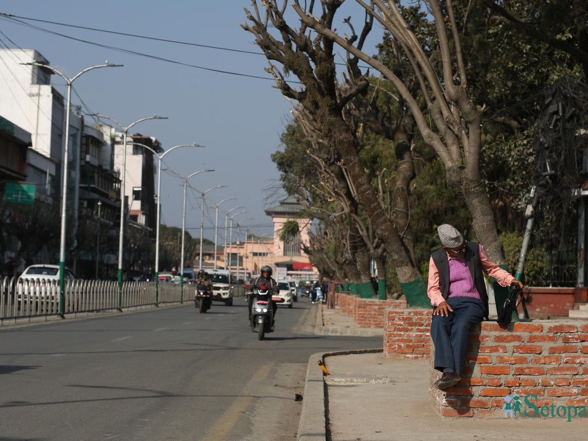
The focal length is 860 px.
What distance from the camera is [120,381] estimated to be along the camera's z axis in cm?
1113

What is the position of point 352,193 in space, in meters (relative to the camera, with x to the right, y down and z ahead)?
(1.74, -0.81, 25.75)

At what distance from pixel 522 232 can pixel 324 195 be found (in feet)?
45.8

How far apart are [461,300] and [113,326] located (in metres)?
17.4

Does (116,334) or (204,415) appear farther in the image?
(116,334)

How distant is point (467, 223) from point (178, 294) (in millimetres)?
28811

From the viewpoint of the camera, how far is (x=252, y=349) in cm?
1738

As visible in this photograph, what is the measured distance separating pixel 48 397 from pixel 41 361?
391 centimetres

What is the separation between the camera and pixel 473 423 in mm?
7589

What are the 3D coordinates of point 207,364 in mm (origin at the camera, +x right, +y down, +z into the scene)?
(-1405, 2331, 13959)

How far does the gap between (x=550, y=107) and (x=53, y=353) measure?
42.0ft

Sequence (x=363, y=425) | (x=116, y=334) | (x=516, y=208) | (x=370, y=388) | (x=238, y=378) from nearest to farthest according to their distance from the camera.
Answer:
(x=363, y=425)
(x=370, y=388)
(x=238, y=378)
(x=116, y=334)
(x=516, y=208)

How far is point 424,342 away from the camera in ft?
46.6

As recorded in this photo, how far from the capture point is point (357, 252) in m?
31.9

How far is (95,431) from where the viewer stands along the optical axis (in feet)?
25.1

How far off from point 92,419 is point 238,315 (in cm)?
2669

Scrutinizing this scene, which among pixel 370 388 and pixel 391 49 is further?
pixel 391 49

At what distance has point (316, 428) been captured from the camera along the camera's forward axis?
23.9 ft

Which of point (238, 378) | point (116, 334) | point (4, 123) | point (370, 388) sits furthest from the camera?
point (4, 123)

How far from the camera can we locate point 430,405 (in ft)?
28.4

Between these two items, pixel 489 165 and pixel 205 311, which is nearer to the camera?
pixel 489 165

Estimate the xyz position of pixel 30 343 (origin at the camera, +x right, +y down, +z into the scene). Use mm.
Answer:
(-5135, 2401, 16712)

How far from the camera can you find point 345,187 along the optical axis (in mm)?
24992
